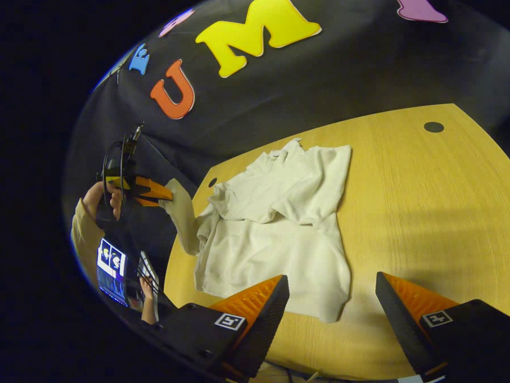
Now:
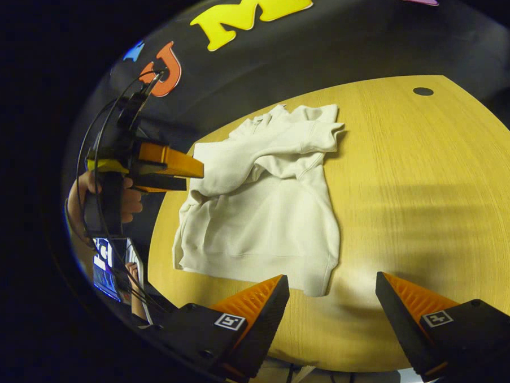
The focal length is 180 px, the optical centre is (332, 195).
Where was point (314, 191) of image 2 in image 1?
[329, 240]
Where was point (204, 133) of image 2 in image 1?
[221, 159]
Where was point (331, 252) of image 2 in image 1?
[343, 290]
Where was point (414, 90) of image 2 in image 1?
[425, 125]
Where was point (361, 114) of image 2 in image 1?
[373, 155]
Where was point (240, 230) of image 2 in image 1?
[262, 266]
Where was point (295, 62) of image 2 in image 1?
[308, 95]
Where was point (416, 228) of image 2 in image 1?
[415, 273]
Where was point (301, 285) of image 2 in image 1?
[317, 313]
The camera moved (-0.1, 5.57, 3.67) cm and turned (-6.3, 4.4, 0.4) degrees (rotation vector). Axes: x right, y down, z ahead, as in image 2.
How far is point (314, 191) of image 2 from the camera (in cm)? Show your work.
Same point in image 1: (329, 240)
Lens distortion: too large to triangulate
Estimated depth ~ 26.3 cm
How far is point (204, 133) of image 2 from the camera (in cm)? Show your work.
Same point in image 1: (221, 159)
Lens distortion: too large to triangulate
Estimated depth ~ 65.1 cm
